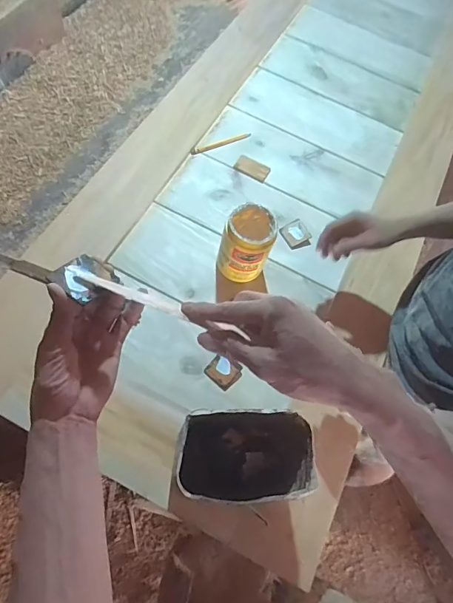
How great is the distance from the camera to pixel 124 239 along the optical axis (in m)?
0.837

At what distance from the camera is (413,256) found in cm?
90.0

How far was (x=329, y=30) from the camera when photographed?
1216mm

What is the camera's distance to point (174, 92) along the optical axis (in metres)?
1.006

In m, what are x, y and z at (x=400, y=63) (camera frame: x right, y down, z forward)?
(0.489, -0.670, 1.167)

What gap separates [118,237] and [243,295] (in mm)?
490

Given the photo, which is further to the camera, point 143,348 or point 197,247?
point 197,247

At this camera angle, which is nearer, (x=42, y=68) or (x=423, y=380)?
(x=423, y=380)

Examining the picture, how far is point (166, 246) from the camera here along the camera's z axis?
2.773 ft

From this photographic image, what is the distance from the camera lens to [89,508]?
0.393 metres

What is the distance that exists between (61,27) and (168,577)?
126.8 centimetres

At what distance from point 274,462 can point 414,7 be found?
1.434m

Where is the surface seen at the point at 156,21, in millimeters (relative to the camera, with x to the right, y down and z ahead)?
(-197, -791, 1170)

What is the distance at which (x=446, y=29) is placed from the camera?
1.239 meters

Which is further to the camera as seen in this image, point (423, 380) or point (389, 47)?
point (389, 47)

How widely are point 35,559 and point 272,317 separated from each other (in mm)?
287

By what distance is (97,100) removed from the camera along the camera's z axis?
1024mm

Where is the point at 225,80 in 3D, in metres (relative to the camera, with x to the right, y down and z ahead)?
(-0.003, -0.555, 1.044)

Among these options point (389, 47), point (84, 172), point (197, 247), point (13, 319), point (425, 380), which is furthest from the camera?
point (389, 47)

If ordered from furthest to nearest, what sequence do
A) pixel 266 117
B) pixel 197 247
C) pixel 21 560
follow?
1. pixel 266 117
2. pixel 197 247
3. pixel 21 560

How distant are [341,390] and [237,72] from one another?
0.990m

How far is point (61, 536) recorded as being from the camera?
1.199ft

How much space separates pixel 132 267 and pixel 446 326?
0.556 m
